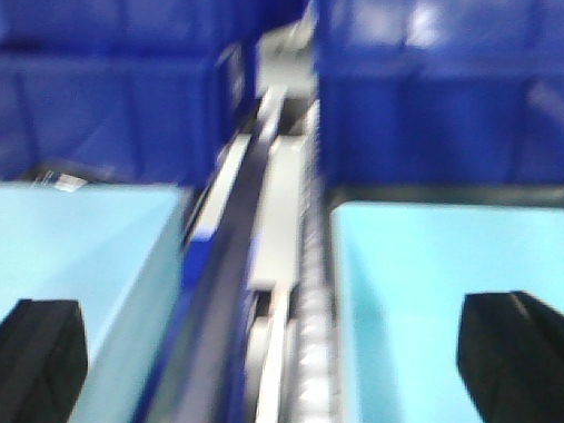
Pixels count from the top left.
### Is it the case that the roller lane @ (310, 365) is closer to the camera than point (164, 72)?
yes

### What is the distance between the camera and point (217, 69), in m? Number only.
0.654

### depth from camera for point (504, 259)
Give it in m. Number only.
0.420

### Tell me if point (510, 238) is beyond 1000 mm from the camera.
no

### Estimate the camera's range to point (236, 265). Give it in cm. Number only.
54.1

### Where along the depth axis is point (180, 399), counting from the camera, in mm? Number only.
396

